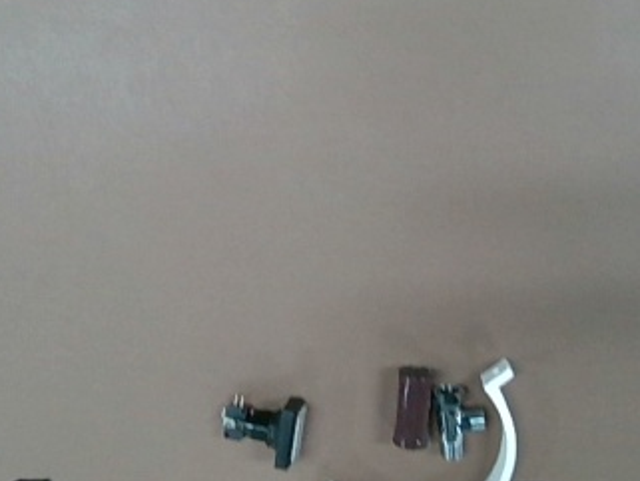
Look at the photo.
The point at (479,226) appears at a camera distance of 0.606 m.
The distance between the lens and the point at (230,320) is 0.625 m.
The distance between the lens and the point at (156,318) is 0.626 m.
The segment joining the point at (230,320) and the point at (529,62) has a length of 0.308 m.
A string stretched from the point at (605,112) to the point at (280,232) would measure 0.268 m.
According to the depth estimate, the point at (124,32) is 0.589 m from the camera.
